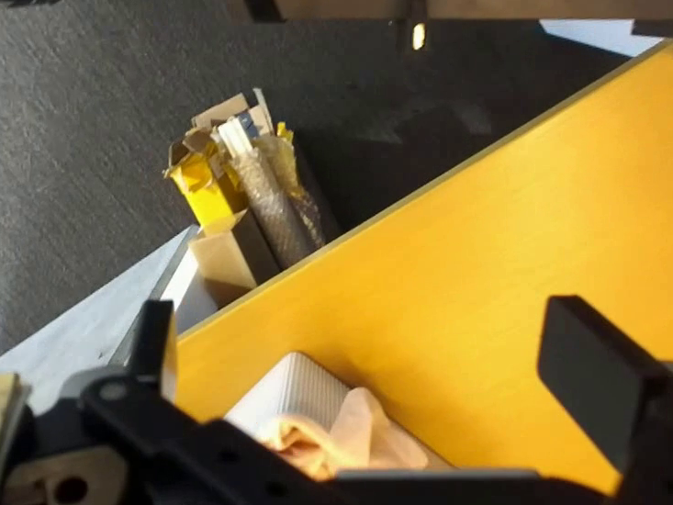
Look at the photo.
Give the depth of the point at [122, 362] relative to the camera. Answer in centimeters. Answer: ~101.8cm
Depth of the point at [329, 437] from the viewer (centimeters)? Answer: ~69.3cm
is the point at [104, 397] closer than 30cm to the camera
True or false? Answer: true
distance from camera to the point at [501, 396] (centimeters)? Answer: ~85.9cm
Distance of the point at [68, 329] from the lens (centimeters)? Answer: ~154.3cm
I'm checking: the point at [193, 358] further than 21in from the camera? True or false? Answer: true
